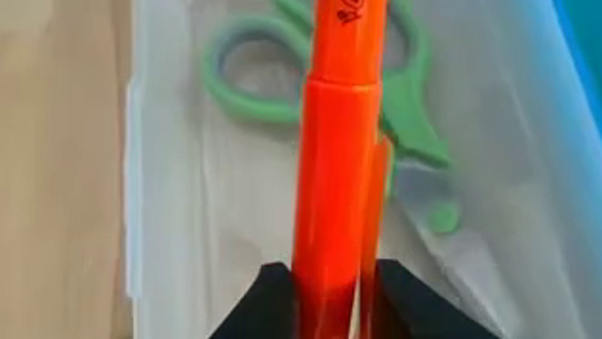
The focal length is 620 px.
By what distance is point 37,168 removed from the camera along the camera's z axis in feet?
0.767

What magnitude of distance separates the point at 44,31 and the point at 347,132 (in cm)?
21.5

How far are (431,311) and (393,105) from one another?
0.436ft

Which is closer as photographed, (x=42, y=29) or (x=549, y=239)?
(x=549, y=239)

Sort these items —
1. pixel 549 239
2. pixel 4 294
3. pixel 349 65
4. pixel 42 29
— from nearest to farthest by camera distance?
pixel 349 65
pixel 549 239
pixel 4 294
pixel 42 29

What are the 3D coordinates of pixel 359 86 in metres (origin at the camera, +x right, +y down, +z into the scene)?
(0.008, -0.012, 0.090)

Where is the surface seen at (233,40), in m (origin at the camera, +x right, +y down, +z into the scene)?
(-0.027, -0.050, 0.240)

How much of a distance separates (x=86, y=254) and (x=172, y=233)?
0.032 metres

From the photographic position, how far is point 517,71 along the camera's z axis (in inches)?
8.41

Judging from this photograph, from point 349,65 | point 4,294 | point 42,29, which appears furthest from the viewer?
point 42,29

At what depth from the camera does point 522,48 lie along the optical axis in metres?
0.217

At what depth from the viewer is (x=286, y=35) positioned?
0.233m

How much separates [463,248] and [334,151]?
11.3cm

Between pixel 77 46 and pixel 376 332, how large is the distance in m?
0.211

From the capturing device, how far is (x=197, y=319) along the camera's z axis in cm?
19.8

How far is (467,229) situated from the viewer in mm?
194

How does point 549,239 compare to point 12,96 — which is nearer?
point 549,239

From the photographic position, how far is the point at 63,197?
22.6cm

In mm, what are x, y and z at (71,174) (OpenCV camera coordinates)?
(-87, 2, 230)

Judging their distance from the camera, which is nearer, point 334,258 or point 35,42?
point 334,258

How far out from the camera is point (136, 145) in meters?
0.228

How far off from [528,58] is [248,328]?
0.171 metres

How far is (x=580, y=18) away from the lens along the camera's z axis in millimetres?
217
